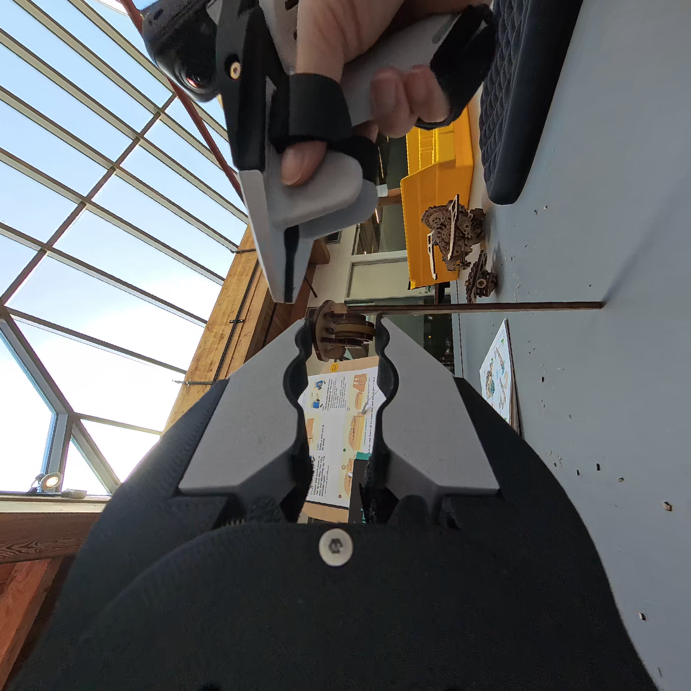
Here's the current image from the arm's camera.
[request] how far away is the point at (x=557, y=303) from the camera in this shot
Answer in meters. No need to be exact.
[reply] 0.12 meters
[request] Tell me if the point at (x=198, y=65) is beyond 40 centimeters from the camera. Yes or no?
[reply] no
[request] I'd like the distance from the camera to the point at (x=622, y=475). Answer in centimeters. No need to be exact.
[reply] 10 centimeters
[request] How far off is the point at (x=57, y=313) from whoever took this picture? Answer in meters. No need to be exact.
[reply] 3.27 meters
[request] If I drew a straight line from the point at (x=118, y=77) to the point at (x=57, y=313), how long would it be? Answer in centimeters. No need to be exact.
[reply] 390 centimeters
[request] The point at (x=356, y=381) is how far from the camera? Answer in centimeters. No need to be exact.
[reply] 67 centimeters
